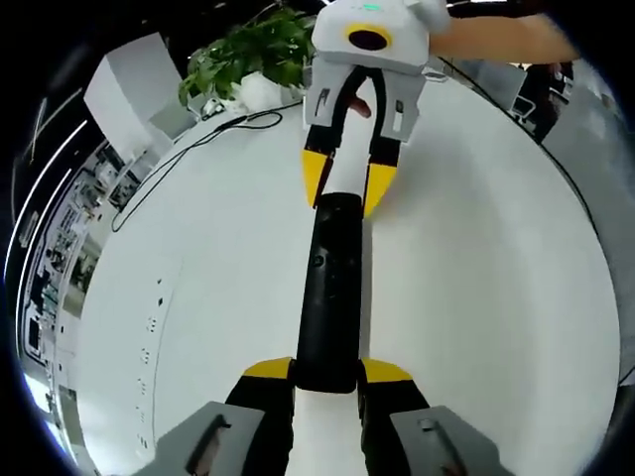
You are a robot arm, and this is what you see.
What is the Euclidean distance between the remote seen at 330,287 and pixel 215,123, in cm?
about 79.5 cm

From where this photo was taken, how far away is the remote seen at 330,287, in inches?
about 4.9 in

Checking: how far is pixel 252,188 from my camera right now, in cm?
about 26.0 cm

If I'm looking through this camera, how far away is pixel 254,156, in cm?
about 31.3 cm

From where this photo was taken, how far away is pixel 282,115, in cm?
about 40.2 cm

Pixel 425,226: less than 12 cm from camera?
no

